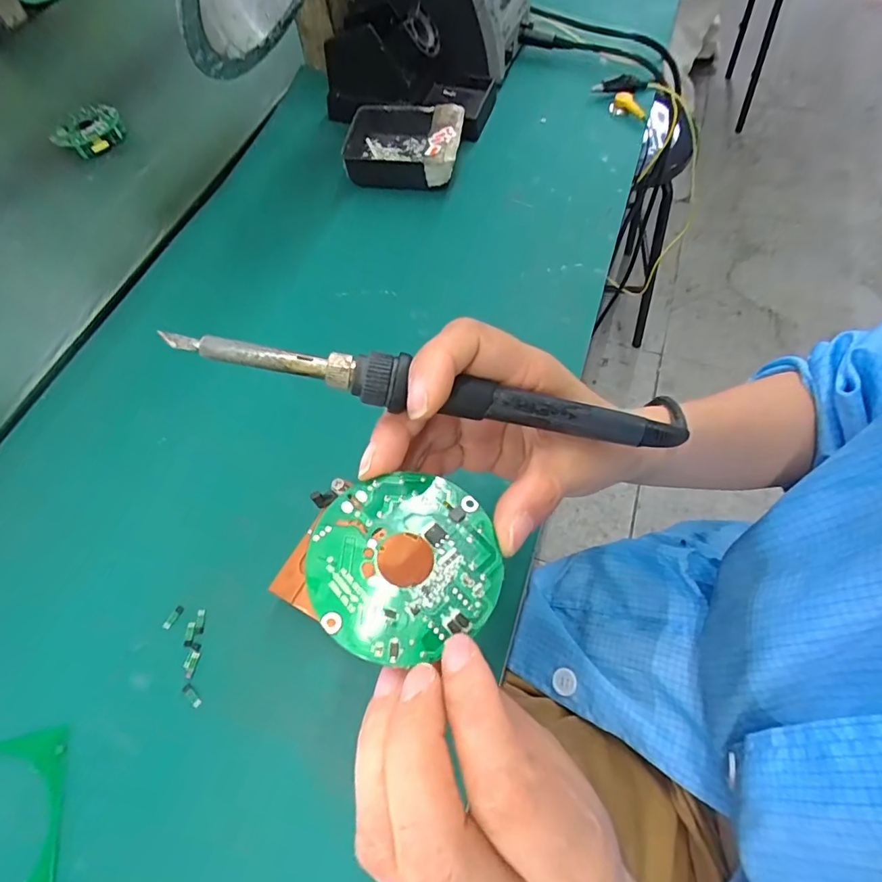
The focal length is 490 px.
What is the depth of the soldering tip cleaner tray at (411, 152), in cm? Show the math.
Endpoints: (343, 146), (459, 146)
Real size ≈ 10.1 cm
Size in pixels = 459 − 343 = 116 px
Depth = focal length × real size / size in pixels = 490 × 10.1 / 116 = 42.7 cm
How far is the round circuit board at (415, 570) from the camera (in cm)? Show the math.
Endpoints: (303, 570), (504, 570)
Real size ≈ 6.9 cm
Size in pixels = 504 − 303 = 201 px
Depth = focal length × real size / size in pixels = 490 × 6.9 / 201 = 16.8 cm
